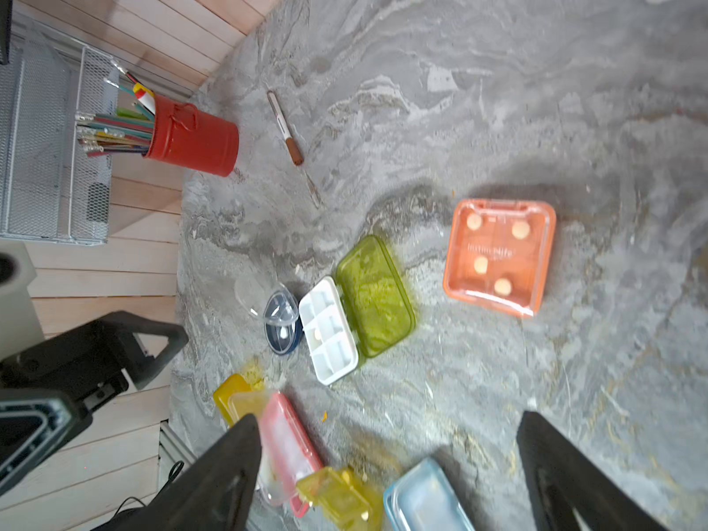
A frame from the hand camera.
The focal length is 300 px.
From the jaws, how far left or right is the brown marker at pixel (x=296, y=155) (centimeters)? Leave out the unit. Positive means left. 12.6
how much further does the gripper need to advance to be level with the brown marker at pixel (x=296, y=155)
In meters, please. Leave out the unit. 0.332
